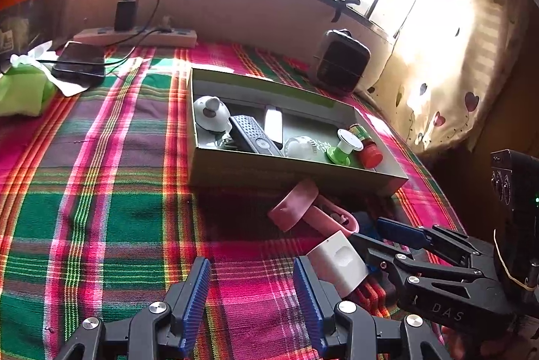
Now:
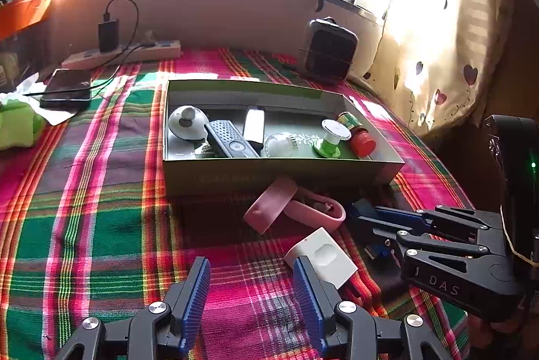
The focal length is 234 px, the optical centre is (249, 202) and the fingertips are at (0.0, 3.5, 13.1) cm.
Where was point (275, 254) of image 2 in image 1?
[295, 253]
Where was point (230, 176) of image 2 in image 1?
[256, 171]
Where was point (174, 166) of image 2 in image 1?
[202, 154]
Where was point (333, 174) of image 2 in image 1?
[342, 180]
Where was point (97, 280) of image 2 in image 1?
[111, 268]
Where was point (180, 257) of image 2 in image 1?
[204, 249]
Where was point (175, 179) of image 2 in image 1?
[201, 168]
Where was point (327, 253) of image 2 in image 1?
[345, 255]
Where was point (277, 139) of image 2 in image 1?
[299, 142]
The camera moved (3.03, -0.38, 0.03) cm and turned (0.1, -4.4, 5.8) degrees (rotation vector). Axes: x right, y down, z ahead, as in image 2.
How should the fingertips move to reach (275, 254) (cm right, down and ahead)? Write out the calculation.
In image 1: (295, 253)
Lens distortion: small
Corrected for the turn = (295, 253) rotated by (-0.1, 4.4, -5.8) degrees = (319, 248)
Disparity in x = 319 - 275 = 44 px
Pixels from centre = 319 - 249 = 70 px
Depth = (focal length · move right - pixels from centre · move ahead) / disparity = (234 · 3.03 - 70 · 0.03) / 44 = (709.02 - 2.1) / 44 = 706.92 / 44 = 16.1 cm
Right of the camera = (x - centre x) · depth / focal length = (275 - 249) · 16.1 / 234 = 1.8 cm
Down from the camera = (y - centre y) · depth / focal length = (254 - 202) · 16.1 / 234 = 3.6 cm
Offset = (right, down, depth) - fingertips = (1.8, 3.6, 16.1) - (0.0, 3.5, 13.1) = (1.8, 0.1, 3.0) cm
Would the fingertips close on that exact spot? no
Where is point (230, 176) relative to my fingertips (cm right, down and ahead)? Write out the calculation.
In image 1: (256, 171)
Lens distortion: small
Corrected for the turn = (256, 171) rotated by (-0.1, 4.4, -5.8) degrees = (271, 170)
Disparity in x = 271 - 230 = 41 px
Pixels from centre = 271 - 249 = 22 px
Depth = (focal length · move right - pixels from centre · move ahead) / disparity = (234 · 3.03 - 22 · 0.03) / 41 = (709.02 - 0.66) / 41 = 708.36 / 41 = 17.3 cm
Right of the camera = (x - centre x) · depth / focal length = (230 - 249) · 17.3 / 234 = -1.4 cm
Down from the camera = (y - centre y) · depth / focal length = (176 - 202) · 17.3 / 234 = -1.9 cm
Offset = (right, down, depth) - fingertips = (-1.4, -1.9, 17.3) - (0.0, 3.5, 13.1) = (-1.4, -5.4, 4.2) cm
Would the fingertips close on that exact spot? no
